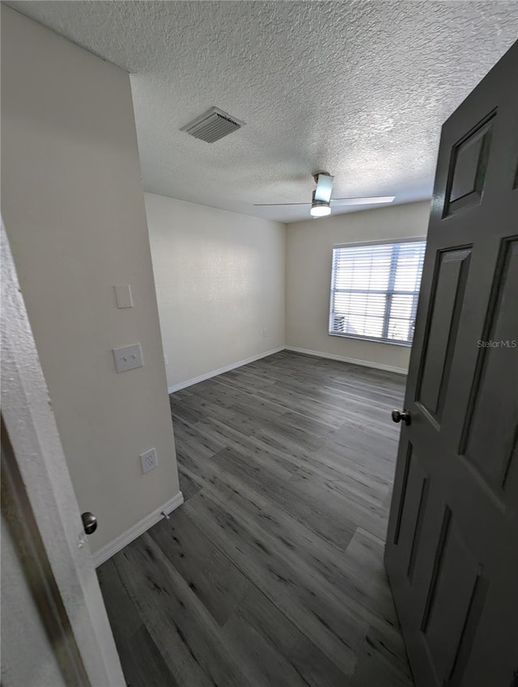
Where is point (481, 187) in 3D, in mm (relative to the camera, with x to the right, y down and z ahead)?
(574, -403, 653)

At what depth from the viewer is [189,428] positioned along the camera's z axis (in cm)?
257

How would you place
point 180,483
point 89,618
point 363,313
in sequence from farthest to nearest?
1. point 363,313
2. point 180,483
3. point 89,618

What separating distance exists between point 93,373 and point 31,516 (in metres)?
0.97

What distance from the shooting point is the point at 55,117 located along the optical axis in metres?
0.98

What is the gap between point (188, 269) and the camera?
3264 mm

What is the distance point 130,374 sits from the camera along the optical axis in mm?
1350

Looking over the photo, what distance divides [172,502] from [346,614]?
112 cm

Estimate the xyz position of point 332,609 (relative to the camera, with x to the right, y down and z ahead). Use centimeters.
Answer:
(34, 123, 117)

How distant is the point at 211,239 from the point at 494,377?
11.3 ft

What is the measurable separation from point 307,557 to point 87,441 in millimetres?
1314

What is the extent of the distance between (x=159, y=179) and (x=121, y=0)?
5.42 feet

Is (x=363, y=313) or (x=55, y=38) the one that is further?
(x=363, y=313)

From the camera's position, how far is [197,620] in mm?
1138

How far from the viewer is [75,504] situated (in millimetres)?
429

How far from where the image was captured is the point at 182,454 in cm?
220

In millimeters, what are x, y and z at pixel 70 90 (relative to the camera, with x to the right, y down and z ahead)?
(-754, -1012, 1012)

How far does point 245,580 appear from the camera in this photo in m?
1.28

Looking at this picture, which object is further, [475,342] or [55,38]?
[55,38]

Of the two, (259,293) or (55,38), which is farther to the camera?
(259,293)

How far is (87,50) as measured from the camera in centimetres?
103

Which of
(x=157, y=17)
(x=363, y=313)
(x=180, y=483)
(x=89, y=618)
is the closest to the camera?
(x=89, y=618)

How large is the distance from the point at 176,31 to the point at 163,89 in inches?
13.2
